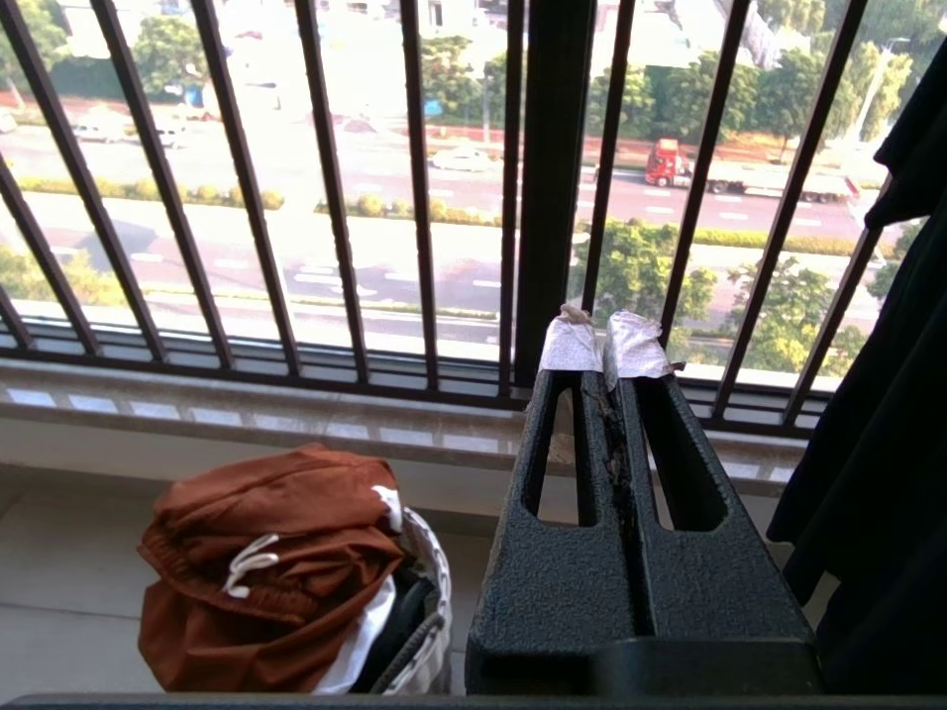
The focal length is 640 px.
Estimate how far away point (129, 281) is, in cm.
101.2
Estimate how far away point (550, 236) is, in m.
0.929
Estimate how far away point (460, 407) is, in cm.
118.6
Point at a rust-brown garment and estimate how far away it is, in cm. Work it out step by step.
Location: (223, 642)
Endpoints: (155, 568), (395, 568)
Size in the image = 395 − 155 = 240 px
True size ≈ 27.0 cm
Depth = focal length × true size / size in the image = 640 × 27.0 / 240 = 72.0 cm
